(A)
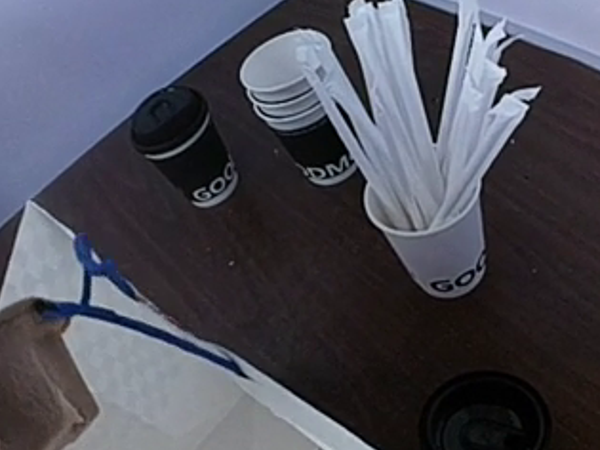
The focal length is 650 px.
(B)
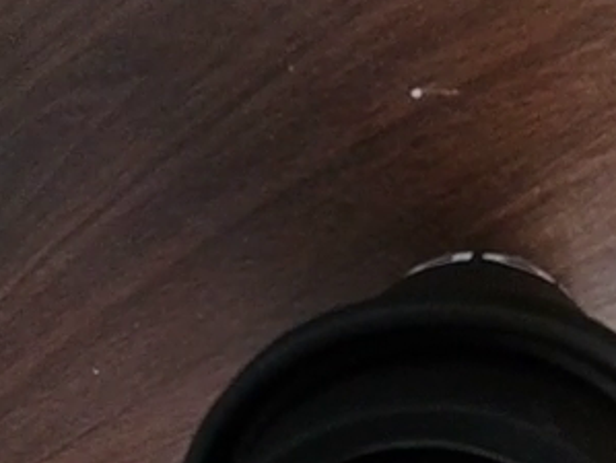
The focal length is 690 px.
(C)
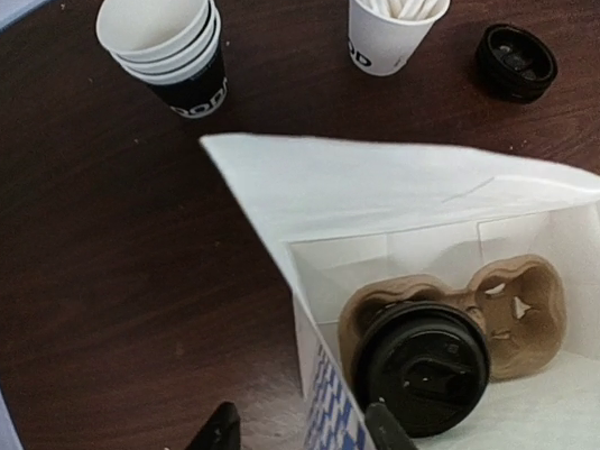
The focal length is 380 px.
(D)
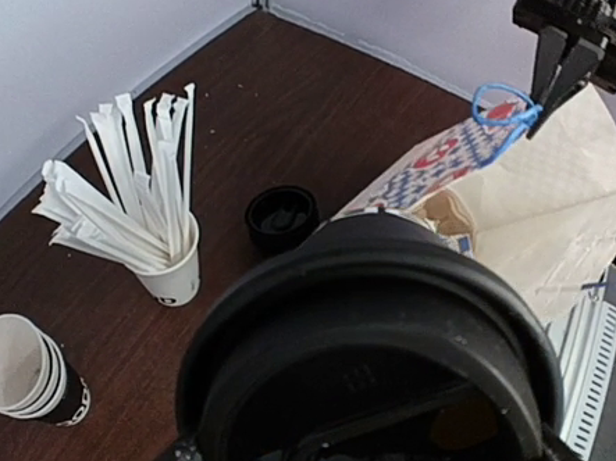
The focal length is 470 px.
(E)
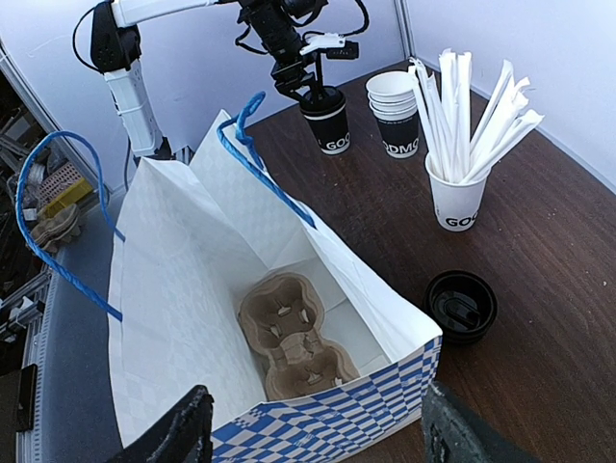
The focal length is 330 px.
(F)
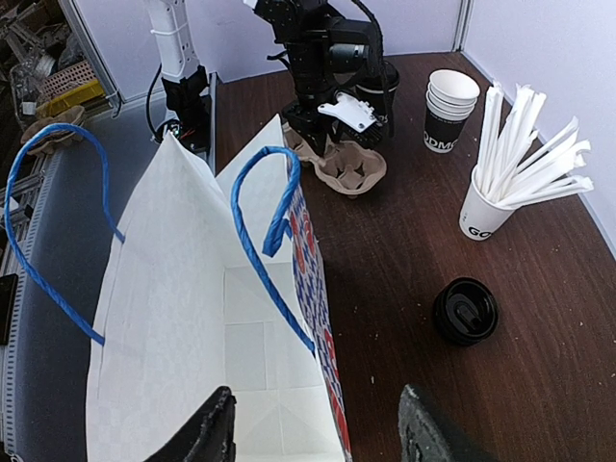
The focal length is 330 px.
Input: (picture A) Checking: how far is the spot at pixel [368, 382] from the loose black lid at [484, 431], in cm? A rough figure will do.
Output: roughly 12cm
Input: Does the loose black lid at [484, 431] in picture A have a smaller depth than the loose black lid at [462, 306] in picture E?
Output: no
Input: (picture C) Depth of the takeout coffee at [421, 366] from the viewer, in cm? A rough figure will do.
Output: roughly 20cm
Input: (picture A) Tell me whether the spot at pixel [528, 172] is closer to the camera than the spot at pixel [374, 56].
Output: no
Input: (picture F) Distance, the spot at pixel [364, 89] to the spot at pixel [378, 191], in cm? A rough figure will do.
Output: roughly 19cm
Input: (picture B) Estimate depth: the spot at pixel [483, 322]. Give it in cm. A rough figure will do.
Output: roughly 9cm
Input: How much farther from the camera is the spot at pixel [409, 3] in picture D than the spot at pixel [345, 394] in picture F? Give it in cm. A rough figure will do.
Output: 38cm
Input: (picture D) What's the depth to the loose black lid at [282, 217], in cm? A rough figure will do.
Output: roughly 59cm
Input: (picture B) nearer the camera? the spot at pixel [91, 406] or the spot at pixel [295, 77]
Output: the spot at pixel [295, 77]
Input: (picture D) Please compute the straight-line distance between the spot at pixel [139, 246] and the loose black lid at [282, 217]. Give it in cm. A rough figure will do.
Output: roughly 20cm
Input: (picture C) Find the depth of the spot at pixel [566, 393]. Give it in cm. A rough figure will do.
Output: roughly 21cm
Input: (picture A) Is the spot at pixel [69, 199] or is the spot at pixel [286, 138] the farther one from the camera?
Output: the spot at pixel [69, 199]
